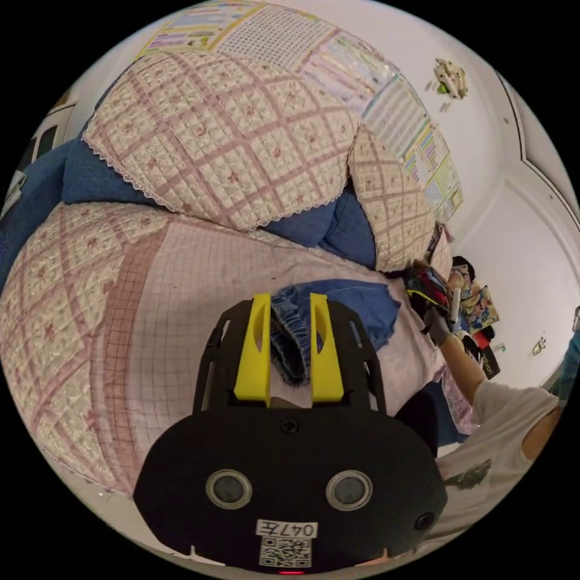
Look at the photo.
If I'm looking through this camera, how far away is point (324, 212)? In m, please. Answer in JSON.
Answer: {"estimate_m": 0.664}
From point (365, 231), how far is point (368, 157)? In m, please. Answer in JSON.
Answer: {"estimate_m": 0.382}
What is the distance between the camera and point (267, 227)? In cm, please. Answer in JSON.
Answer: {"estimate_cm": 62.0}
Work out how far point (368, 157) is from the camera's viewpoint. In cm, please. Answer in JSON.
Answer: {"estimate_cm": 61.0}
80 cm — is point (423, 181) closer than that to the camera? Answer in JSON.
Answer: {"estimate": false}
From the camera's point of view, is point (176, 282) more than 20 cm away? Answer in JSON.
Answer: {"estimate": true}
